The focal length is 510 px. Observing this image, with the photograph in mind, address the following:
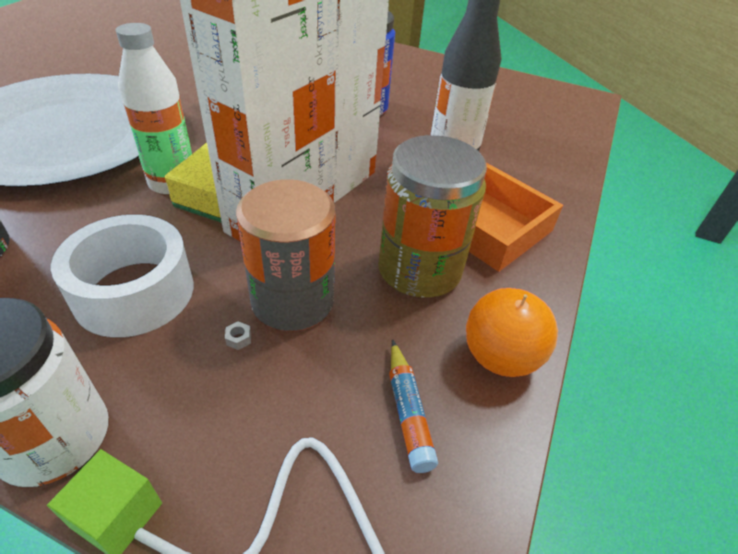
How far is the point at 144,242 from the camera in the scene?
463mm

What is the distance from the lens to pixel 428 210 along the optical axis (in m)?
0.394

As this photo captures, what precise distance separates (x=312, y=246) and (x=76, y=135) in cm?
43.5

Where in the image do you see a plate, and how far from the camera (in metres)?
(62,128), 0.632 metres

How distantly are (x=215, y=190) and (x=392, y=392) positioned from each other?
0.267m

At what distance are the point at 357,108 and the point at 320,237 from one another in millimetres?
205

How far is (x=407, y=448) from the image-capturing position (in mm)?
357

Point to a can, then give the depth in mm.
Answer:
(288, 253), 366 mm

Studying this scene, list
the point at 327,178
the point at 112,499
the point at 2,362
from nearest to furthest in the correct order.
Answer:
the point at 2,362 < the point at 112,499 < the point at 327,178

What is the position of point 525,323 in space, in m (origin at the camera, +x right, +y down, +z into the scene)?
(0.116, 0.034, 0.374)

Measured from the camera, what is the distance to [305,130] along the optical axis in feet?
1.518

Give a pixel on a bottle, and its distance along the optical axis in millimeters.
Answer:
[151, 105], 487 millimeters

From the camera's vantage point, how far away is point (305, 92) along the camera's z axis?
1.438 ft

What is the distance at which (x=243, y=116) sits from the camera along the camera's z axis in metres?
0.396

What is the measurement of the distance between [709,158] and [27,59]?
2730 mm

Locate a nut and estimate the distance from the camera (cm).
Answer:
(235, 331), 42.6 cm

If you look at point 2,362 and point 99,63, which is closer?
point 2,362

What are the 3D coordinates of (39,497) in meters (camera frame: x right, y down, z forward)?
(-0.214, 0.143, 0.328)

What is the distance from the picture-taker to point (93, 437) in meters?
0.340

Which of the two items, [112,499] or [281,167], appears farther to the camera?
[281,167]

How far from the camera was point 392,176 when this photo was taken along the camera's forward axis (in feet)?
1.357
